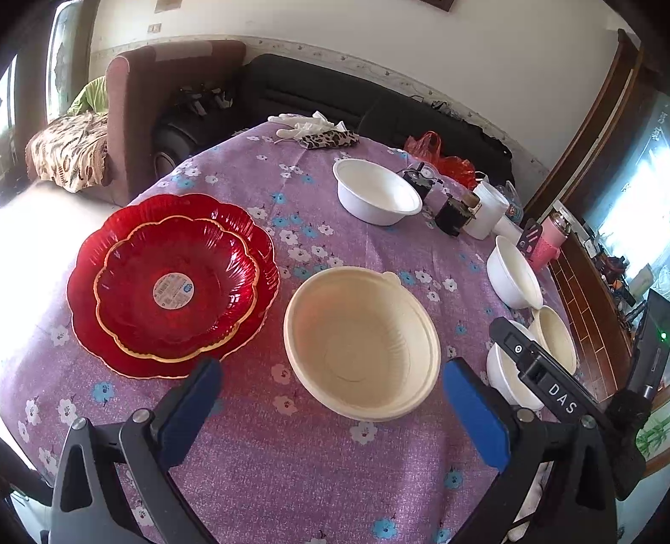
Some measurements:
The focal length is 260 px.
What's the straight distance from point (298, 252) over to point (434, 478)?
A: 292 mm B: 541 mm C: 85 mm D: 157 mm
A
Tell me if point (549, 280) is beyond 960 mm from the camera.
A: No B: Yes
A
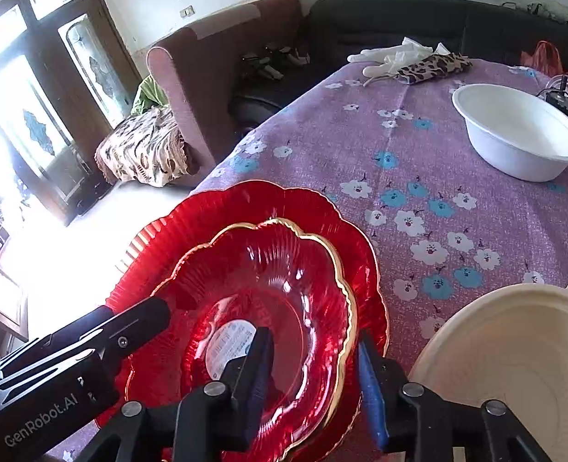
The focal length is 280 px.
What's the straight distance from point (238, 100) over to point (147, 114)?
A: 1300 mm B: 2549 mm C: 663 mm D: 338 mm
A
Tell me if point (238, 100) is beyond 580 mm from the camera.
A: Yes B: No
A
